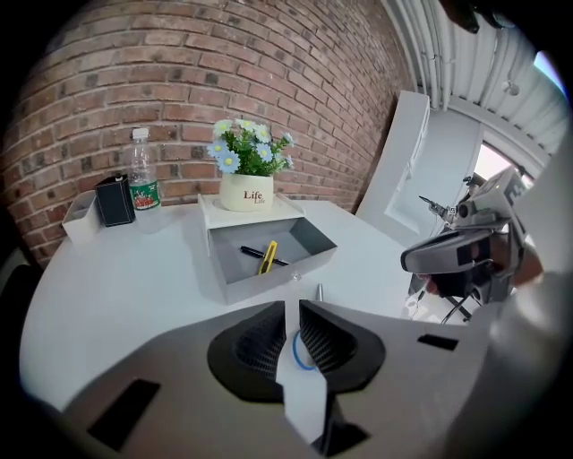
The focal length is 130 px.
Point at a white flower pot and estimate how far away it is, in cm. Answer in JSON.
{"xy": [242, 194], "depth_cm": 25.8}
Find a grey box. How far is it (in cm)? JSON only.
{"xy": [301, 244], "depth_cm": 35.0}
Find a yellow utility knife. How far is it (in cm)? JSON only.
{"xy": [267, 262], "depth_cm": 25.2}
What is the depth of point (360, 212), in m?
1.225
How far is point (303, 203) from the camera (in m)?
0.672
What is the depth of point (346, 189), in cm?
103.0
